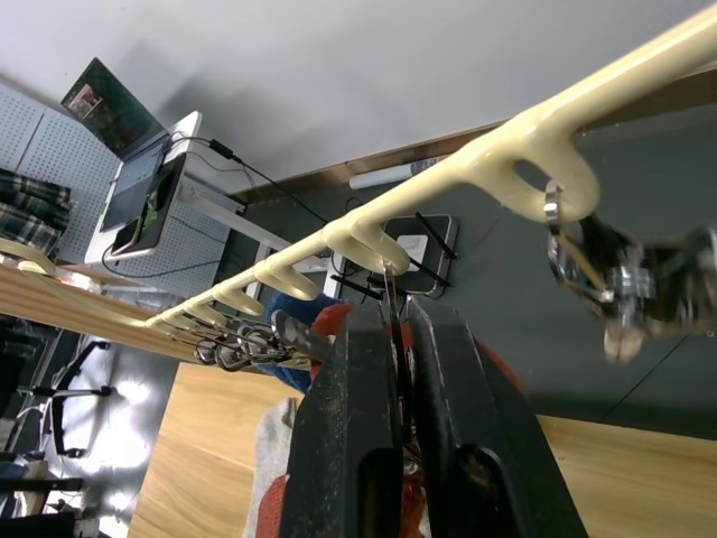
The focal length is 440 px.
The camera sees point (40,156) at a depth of 1502 millimetres.
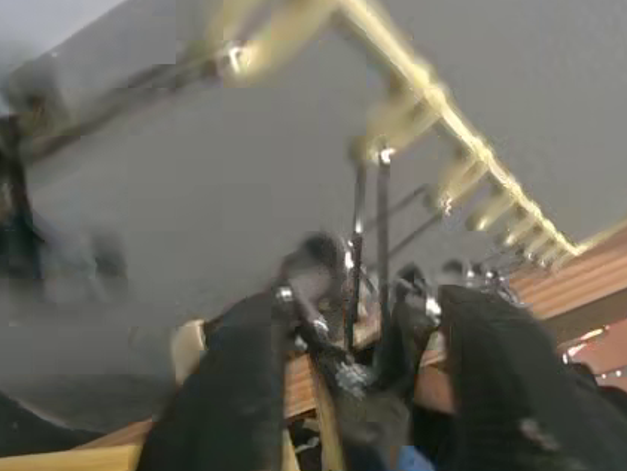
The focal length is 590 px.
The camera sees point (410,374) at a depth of 97 millimetres.
